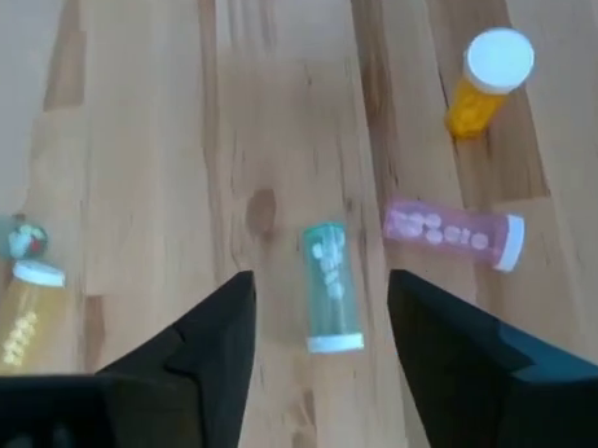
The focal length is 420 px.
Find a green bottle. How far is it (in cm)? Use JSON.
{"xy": [326, 290], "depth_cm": 21.8}
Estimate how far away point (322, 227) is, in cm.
22.6
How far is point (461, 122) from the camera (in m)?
0.219
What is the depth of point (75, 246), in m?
0.255
